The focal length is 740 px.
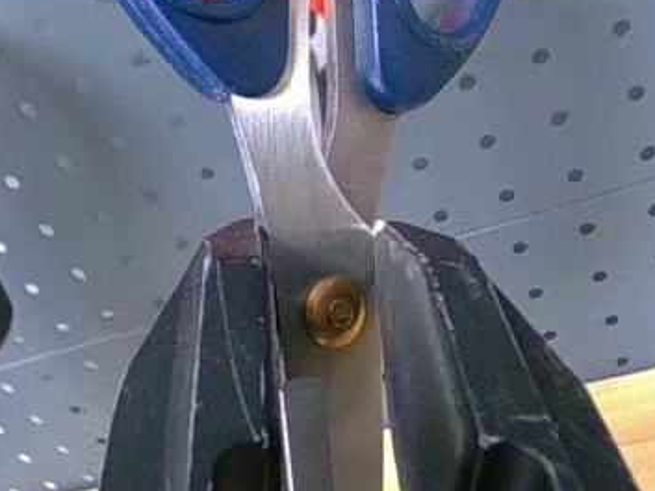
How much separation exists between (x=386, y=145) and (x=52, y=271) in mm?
226

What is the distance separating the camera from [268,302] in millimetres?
81

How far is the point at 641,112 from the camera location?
0.24m

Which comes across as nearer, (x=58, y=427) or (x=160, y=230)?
(x=160, y=230)

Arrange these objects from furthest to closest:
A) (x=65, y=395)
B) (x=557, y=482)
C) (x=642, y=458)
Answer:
(x=65, y=395) → (x=642, y=458) → (x=557, y=482)

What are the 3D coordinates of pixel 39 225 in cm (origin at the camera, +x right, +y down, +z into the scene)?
(-11.3, -0.8, 28.0)

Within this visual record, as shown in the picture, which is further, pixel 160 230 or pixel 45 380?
pixel 45 380

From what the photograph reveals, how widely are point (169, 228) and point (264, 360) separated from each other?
0.21m

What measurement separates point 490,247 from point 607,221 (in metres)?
0.04

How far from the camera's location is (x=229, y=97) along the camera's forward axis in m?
0.09

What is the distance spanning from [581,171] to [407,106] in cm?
16.8

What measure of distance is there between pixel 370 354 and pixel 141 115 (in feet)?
0.54

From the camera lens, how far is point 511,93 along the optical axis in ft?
0.78

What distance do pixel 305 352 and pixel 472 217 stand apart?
6.92 inches

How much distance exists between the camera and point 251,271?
0.09 metres

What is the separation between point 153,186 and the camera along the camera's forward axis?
0.868 feet

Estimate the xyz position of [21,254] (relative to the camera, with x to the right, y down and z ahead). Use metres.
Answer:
(-0.125, 0.004, 0.290)

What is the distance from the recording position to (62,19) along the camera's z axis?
0.732 feet

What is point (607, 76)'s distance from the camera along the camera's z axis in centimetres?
23.4

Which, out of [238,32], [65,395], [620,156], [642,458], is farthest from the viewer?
[65,395]

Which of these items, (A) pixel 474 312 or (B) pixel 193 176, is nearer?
(A) pixel 474 312

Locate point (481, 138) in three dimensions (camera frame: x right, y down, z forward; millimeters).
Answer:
(51, -36, 249)

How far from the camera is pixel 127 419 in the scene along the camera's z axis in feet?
0.23
